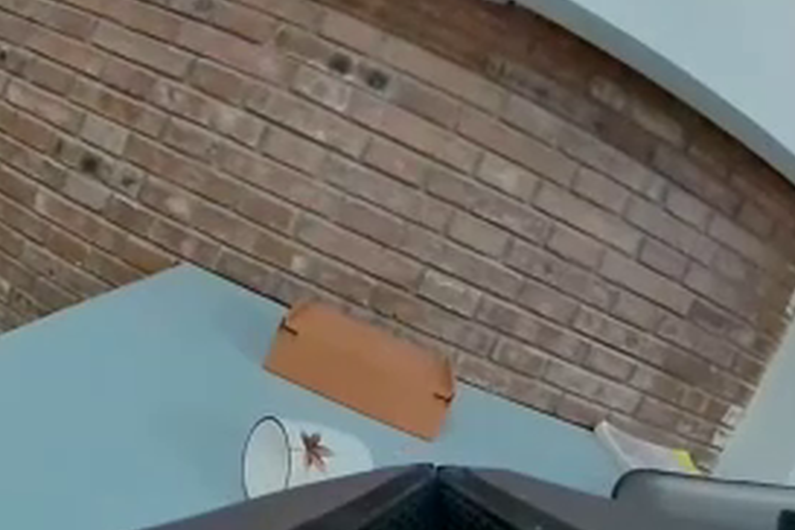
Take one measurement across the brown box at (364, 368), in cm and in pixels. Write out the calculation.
Physical span ≈ 23.0 cm
Endpoints: (281, 330), (448, 406)
Apparent span = √((448 − 281)² + (406 − 330)²) = 183 px
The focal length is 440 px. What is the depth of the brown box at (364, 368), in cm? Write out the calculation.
Distance = focal length × physical span ÷ apparent span = 440 × 23.0 ÷ 183 = 55.3 cm
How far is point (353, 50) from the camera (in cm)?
71.8
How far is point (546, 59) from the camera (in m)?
0.737
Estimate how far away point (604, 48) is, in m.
0.686
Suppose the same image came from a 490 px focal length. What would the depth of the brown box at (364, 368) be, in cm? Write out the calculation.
Distance = focal length × physical span ÷ apparent span = 490 × 23.0 ÷ 183 = 61.6 cm
